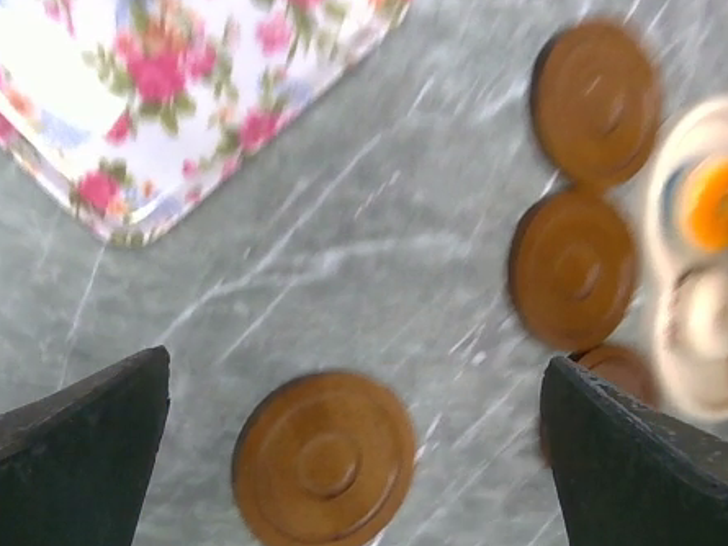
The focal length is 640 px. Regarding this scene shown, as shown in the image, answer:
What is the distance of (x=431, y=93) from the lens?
37.2 centimetres

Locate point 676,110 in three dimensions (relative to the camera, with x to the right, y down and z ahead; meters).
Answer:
(0.225, -0.117, 0.457)

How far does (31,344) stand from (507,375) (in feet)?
0.91

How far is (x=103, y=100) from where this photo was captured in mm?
297

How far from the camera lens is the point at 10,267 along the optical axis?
291 millimetres

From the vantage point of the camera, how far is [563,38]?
39.6 cm

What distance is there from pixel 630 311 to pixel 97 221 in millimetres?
359

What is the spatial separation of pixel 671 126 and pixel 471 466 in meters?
0.27

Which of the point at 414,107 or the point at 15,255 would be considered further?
the point at 414,107

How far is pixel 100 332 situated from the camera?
12.20 inches

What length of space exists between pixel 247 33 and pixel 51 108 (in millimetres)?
99

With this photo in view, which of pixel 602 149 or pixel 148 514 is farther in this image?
pixel 602 149

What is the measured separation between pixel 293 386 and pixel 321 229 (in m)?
0.09

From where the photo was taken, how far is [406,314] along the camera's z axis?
0.38 metres

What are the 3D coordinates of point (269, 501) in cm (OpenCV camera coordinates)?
(-5.2, 12.6, 35.0)

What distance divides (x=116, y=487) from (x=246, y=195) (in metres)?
0.23

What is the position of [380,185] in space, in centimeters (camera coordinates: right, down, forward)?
(0.9, -4.9, 36.5)

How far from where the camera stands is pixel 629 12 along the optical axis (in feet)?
1.41

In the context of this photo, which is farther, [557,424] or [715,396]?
[715,396]

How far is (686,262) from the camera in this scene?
1.522 ft

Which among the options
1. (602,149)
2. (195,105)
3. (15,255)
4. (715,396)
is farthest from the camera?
(715,396)

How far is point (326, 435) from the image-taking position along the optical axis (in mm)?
361

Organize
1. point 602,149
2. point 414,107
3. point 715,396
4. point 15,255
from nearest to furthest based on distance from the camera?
point 15,255, point 414,107, point 602,149, point 715,396
